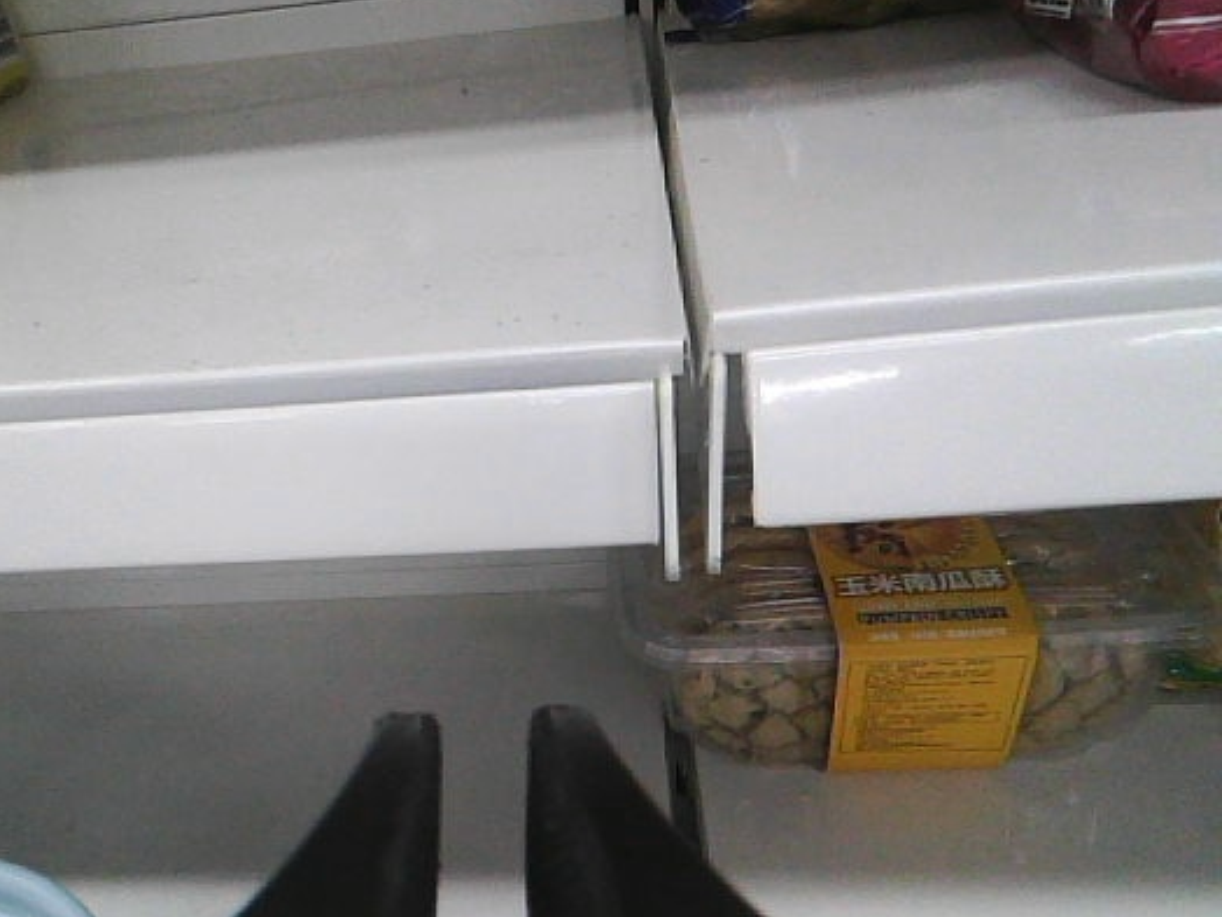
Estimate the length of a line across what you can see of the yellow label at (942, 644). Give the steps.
Physical span ≈ 7.1 cm
Edge pixels: (838, 653), (1038, 636)
Span in the image = sqrt((1038 - 838)^2 + (653 - 636)^2) = 201 px
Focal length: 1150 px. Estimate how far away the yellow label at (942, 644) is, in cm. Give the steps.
Depth = focal length * physical span / span in the image = 1150 * 7.1 / 201 = 40.6 cm
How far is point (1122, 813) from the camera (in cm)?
46.7
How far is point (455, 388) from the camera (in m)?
0.20
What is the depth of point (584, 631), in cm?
61.4
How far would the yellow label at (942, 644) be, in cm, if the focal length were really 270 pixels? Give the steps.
Depth = focal length * physical span / span in the image = 270 * 7.1 / 201 = 9.5 cm
